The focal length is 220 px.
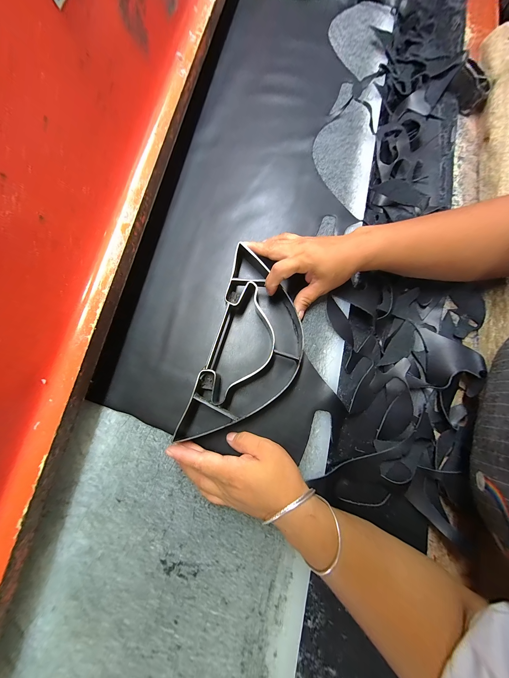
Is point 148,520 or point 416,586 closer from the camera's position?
point 416,586

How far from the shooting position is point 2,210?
6.90 inches

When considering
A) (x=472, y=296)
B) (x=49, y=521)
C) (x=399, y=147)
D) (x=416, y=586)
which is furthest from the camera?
(x=399, y=147)

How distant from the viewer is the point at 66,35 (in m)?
0.20

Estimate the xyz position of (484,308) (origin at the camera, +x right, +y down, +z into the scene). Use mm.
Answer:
(334, -44, 316)

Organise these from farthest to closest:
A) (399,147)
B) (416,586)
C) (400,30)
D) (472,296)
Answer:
(400,30)
(399,147)
(472,296)
(416,586)

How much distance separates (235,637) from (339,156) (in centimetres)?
67.8

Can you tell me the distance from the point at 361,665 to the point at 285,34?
3.271 feet

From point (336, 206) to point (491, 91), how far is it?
354mm

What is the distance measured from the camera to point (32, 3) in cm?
17.0

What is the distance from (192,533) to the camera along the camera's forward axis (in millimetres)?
265

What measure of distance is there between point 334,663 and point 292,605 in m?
0.10

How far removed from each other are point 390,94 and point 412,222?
1.095 feet

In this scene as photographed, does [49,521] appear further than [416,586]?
Yes

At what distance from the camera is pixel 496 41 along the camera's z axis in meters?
0.40

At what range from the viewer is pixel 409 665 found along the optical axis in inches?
7.49

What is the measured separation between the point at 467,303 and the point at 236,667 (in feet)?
1.76

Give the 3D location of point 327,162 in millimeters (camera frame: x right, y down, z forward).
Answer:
(125, -303, 374)

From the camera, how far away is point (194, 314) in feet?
1.05

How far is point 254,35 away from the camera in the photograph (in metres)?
0.43

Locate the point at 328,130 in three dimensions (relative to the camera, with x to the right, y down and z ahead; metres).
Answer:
(0.132, -0.374, 0.390)

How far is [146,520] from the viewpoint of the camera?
270mm

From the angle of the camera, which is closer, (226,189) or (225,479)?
(225,479)
